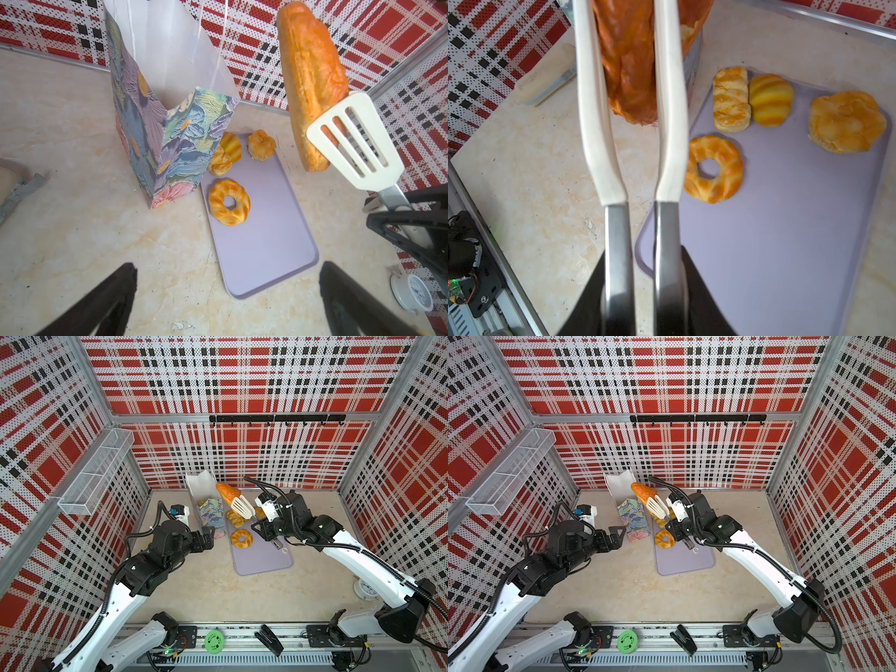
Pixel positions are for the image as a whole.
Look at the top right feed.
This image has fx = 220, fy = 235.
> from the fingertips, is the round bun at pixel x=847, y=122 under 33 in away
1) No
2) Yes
2) Yes
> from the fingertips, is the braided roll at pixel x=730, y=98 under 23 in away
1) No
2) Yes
2) Yes
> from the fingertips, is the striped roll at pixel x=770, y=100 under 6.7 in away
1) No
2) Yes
1) No
